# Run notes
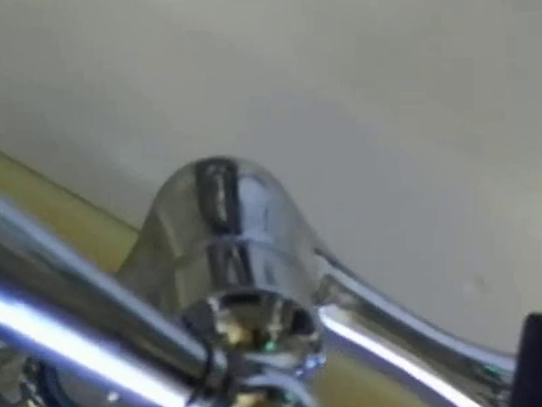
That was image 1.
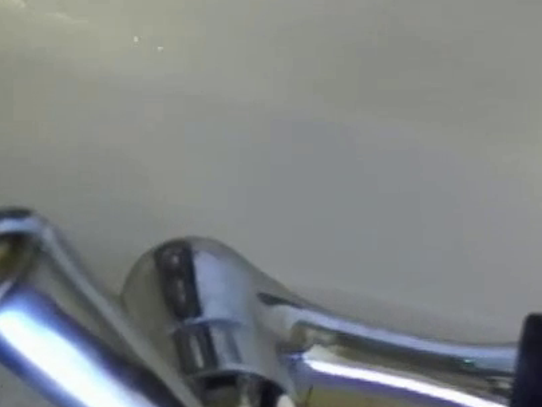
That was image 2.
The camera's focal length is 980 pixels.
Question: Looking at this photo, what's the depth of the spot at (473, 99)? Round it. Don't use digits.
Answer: fifty-four centimetres

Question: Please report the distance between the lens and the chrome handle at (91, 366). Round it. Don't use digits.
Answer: fifteen centimetres

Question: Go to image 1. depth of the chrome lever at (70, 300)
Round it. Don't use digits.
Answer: fourteen centimetres

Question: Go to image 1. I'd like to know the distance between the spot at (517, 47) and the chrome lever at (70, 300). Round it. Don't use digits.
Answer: forty-two centimetres

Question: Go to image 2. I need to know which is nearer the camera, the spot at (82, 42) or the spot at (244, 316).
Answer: the spot at (244, 316)

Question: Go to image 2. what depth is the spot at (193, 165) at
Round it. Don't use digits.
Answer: forty-seven centimetres

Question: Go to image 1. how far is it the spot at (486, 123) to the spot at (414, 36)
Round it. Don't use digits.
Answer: six centimetres

